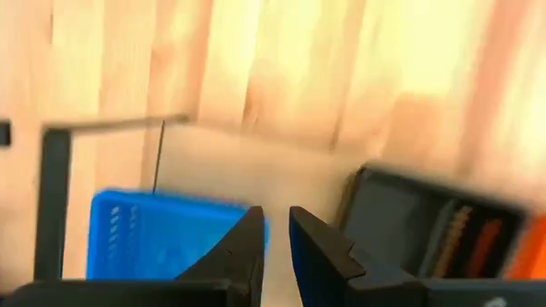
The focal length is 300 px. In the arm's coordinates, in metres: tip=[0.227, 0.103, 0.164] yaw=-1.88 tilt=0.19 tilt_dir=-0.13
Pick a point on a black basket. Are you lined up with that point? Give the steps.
Black basket: at (419, 224)
Where the gripper would land: (271, 160)
Error right in the image ≈ 0.126 m
Error up in the image ≈ -0.054 m
Image right, in the arm's axes = (cos(yaw), sin(yaw)) = (cos(-1.88), sin(-1.88)) = (-0.304, -0.953)
Image up, in the arm's axes = (-sin(yaw), cos(yaw)) = (0.953, -0.304)
Move = error right × image right + error up × image up = 0.126 × (-0.304, -0.953) + (-0.054) × (0.953, -0.304) = (-0.090, -0.104) m
Goal = tip + move = (0.227, 0.103) + (-0.090, -0.104) = (0.137, -0.001) m
Length of the move = √((-0.090)² + (-0.104)²) = 0.138 m
Lined up (within 0.02 m)? 0.138 ≥ 0.02, so no
